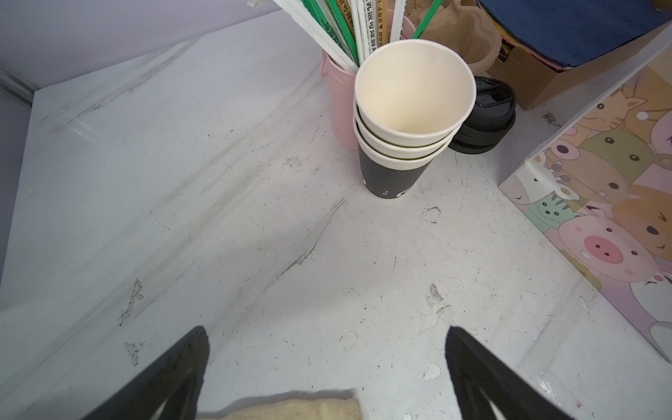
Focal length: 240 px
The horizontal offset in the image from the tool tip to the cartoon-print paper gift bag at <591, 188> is 0.22 m right.
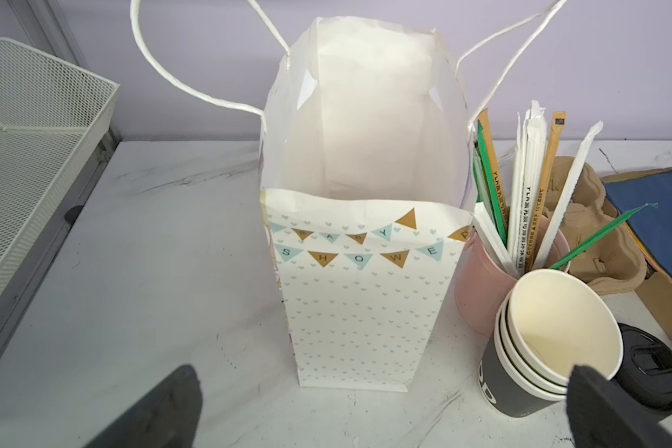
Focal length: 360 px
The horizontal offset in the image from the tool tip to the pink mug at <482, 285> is 0.10 m right.
